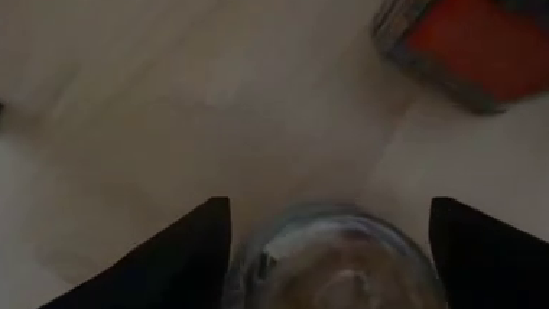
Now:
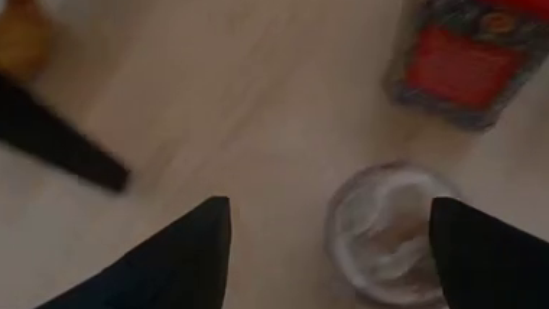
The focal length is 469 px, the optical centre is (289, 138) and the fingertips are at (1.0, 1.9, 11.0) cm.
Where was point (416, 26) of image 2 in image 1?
out of view
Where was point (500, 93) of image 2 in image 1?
[540, 90]
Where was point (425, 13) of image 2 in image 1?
out of view
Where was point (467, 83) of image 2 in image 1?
[498, 68]
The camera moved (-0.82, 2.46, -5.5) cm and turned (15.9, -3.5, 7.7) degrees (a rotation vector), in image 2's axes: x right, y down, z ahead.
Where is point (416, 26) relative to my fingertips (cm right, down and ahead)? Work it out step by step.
Same point in image 1: out of view, so can't triangulate
Depth by eye ≈ 14.0 cm
Right of the camera = (x − centre x) × depth ÷ focal length = (416 − 289) × 14.0 ÷ 469 = 3.8 cm
Down from the camera = (y − centre y) × depth ÷ focal length = (26 − 138) × 14.0 ÷ 469 = -3.3 cm
Offset = (right, down, depth) − fingertips = (3.8, -3.3, 14.0) − (1.0, 1.9, 11.0) = (2.8, -5.2, 3.0) cm
Would the fingertips close on that exact spot? no
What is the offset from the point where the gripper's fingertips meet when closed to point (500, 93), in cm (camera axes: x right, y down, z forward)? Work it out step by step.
Same point in image 1: (540, 90)
Lens distortion: small
Corrected for the turn = (540, 90) rotated by (-15.9, 3.5, -7.7) degrees = (578, 185)
Parallax in y = 185 − 93 = 92 px
Pixels from centre = 185 − 138 = 47 px
Depth = (focal length × move down − pixels from centre × move ahead) ÷ parallax = (469 × 2.46 − 47 × (-5.5)) ÷ 92 = (1153.74 − (-258.5)) ÷ 92 = 1412.24 ÷ 92 = 15.4 cm
Right of the camera = (x − centre x) × depth ÷ focal length = (500 − 289) × 15.4 ÷ 469 = 6.9 cm
Down from the camera = (y − centre y) × depth ÷ focal length = (93 − 138) × 15.4 ÷ 469 = -1.5 cm
Offset = (right, down, depth) − fingertips = (6.9, -1.5, 15.4) − (1.0, 1.9, 11.0) = (5.9, -3.4, 4.4) cm
Would the fingertips close on that exact spot? no
